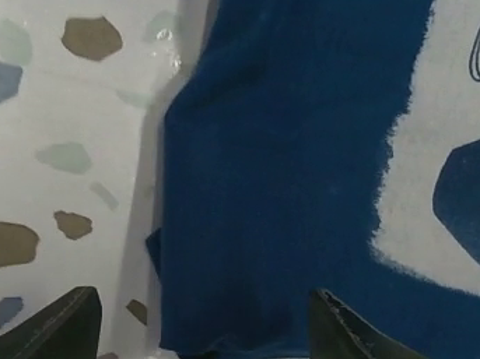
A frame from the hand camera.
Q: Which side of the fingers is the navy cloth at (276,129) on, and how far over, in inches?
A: 0.9 in right.
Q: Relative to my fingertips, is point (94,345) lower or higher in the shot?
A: Lower.
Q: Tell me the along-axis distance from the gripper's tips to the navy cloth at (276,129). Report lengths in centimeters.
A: 5.6 cm.
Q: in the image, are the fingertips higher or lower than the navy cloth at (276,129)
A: Lower.
